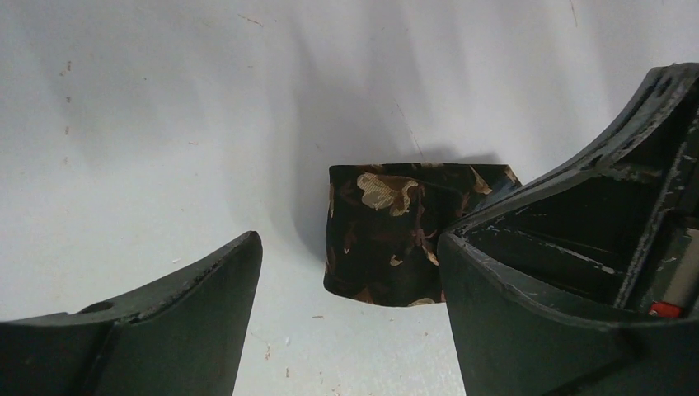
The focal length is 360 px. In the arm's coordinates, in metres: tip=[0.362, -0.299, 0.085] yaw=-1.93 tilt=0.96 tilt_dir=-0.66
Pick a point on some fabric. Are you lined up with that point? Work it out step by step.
Fabric: at (396, 201)
Spot straight below the gripper: (299, 230)
Error right in the picture ≈ 0.032 m
Error up in the picture ≈ 0.017 m
Picture right, in the arm's axes = (cos(yaw), sin(yaw)) = (cos(-1.93), sin(-1.93)) = (-0.352, -0.936)
Picture up, in the arm's axes = (-sin(yaw), cos(yaw)) = (0.936, -0.352)
Move = error right × picture right + error up × picture up = 0.032 × (-0.352, -0.936) + 0.017 × (0.936, -0.352) = (0.005, -0.036) m
Goal = tip + move = (0.362, -0.299) + (0.005, -0.036) = (0.367, -0.335) m
Length of the move = √(0.005² + (-0.036)²) = 0.036 m
Lined up (within 0.02 m)? 0.036 ≥ 0.02, so no
